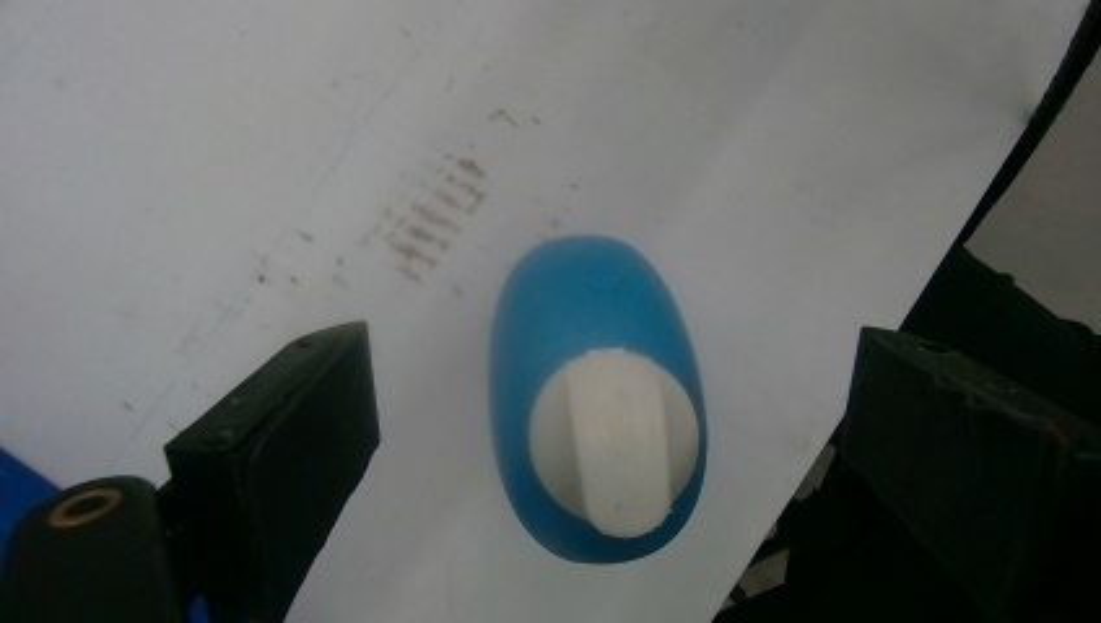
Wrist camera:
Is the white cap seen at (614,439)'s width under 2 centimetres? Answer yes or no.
No
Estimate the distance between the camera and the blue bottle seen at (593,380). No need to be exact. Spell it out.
Eleven centimetres
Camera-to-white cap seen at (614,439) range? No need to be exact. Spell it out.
Ten centimetres
